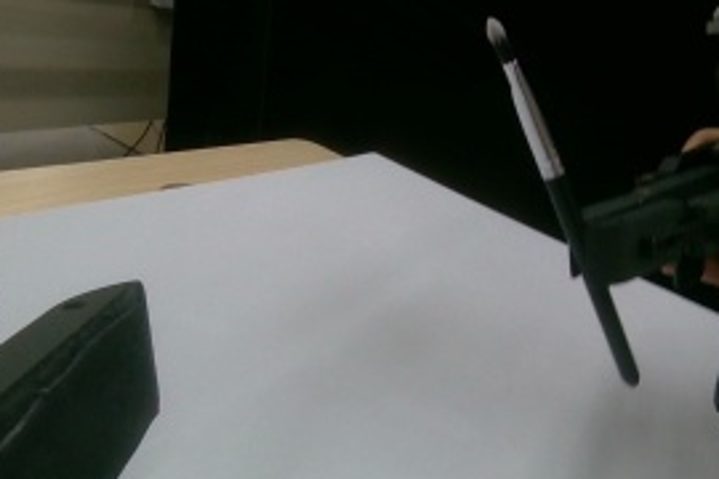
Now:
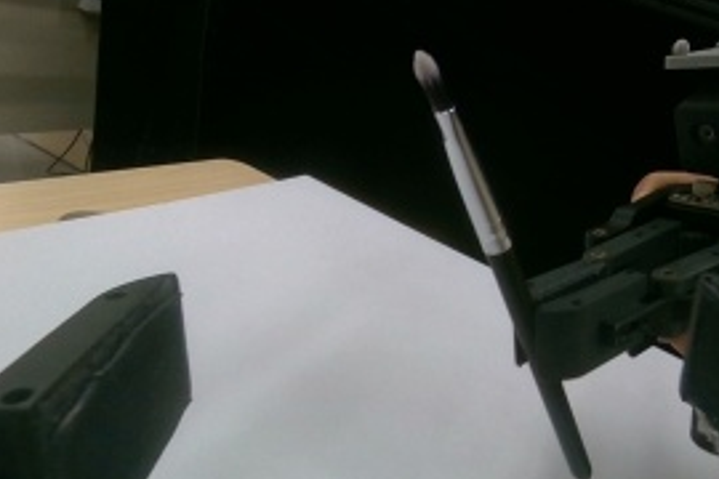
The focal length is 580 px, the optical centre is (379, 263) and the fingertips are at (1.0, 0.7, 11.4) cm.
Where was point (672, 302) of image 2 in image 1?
[705, 224]
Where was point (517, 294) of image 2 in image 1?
[572, 216]
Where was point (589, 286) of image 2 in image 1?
[633, 210]
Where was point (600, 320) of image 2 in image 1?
[641, 236]
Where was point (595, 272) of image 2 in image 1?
[639, 201]
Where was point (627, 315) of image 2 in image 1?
[664, 231]
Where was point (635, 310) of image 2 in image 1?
[672, 228]
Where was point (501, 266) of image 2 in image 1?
[555, 190]
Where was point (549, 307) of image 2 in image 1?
[597, 224]
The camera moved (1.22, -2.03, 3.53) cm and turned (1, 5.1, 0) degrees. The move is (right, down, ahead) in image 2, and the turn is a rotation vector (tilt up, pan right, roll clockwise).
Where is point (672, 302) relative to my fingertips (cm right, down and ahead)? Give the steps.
In image 1: (705, 224)
Lens distortion: small
Corrected for the turn = (705, 224) rotated by (-1, -5.1, 0) degrees = (640, 236)
Shift in y = 236 - 302 = -66 px
Pixels from centre = 236 - 263 = -27 px
Depth = (focal length * move down - pixels from centre * move ahead) / shift = (580 * (-2.03) - (-27) * 3.53) / (-66) = (-1177.4 - (-95.31)) / (-66) = -1082.09 / (-66) = 16.4 cm
Right of the camera = (x - centre x) * depth / focal length = (672 - 379) * 16.4 / 580 = 8.3 cm
Down from the camera = (y - centre y) * depth / focal length = (302 - 263) * 16.4 / 580 = 1.1 cm
Offset = (right, down, depth) - fingertips = (8.3, 1.1, 16.4) - (1.0, 0.7, 11.4) = (7.3, 0.4, 5.0) cm
Would closing now pinch that exact spot? no
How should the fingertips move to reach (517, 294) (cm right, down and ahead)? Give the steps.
In image 1: (572, 216)
Lens distortion: small
Corrected for the turn = (572, 216) rotated by (-1, -5.1, 0) degrees = (516, 227)
Shift in y = 227 - 294 = -67 px
Pixels from centre = 227 - 263 = -36 px
Depth = (focal length * move down - pixels from centre * move ahead) / shift = (580 * (-2.03) - (-36) * 3.53) / (-67) = (-1177.4 - (-127.08)) / (-67) = -1050.32 / (-67) = 15.7 cm
Right of the camera = (x - centre x) * depth / focal length = (517 - 379) * 15.7 / 580 = 3.7 cm
Down from the camera = (y - centre y) * depth / focal length = (294 - 263) * 15.7 / 580 = 0.8 cm
Offset = (right, down, depth) - fingertips = (3.7, 0.8, 15.7) - (1.0, 0.7, 11.4) = (2.7, 0.1, 4.3) cm
Would closing now pinch that exact spot? no
